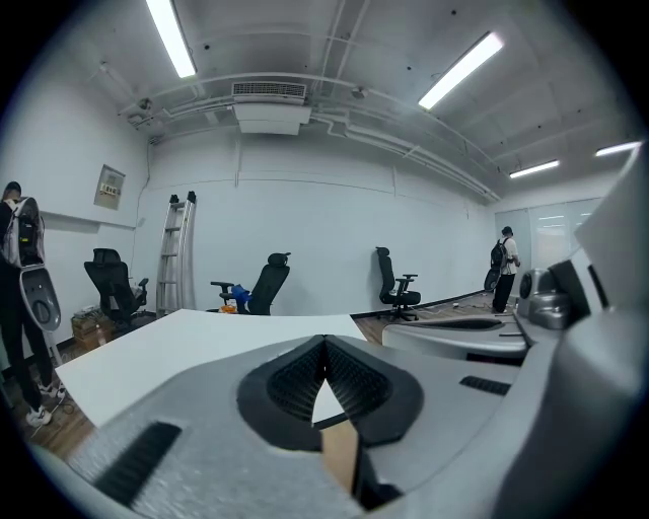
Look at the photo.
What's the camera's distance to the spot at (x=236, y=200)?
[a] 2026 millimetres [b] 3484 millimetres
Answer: a
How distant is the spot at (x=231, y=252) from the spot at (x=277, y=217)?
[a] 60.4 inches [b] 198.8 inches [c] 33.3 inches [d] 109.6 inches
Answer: c
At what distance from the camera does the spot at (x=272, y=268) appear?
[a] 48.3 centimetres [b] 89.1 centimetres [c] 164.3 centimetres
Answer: c
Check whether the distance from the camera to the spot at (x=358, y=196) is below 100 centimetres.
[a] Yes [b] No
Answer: b
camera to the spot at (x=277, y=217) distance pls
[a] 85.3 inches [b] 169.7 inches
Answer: a
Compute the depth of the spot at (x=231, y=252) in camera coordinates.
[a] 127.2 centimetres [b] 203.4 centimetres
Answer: b
